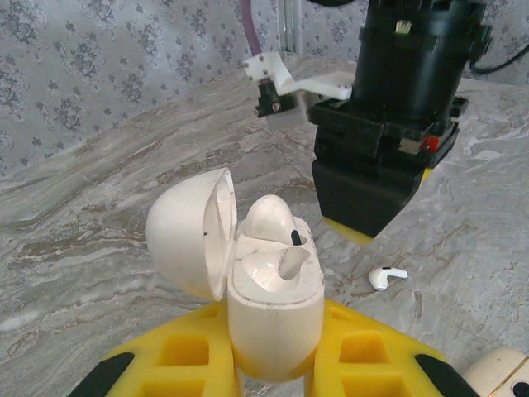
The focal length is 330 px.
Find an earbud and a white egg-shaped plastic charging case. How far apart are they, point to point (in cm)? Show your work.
Earbud: pixel (378, 276), depth: about 25.7 cm
White egg-shaped plastic charging case: pixel (265, 260), depth: about 7.6 cm
Offset across the image: about 10.0 cm
Depth offset = 25.7 - 7.6 = 18.1 cm
Straight-line distance = sqrt(offset across the image^2 + depth offset^2) = sqrt(10.0^2 + 18.1^2) = 20.7 cm
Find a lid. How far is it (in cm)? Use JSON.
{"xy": [192, 219], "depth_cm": 6.4}
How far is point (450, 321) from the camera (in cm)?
23.3
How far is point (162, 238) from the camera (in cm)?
6.4
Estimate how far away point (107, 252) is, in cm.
31.5
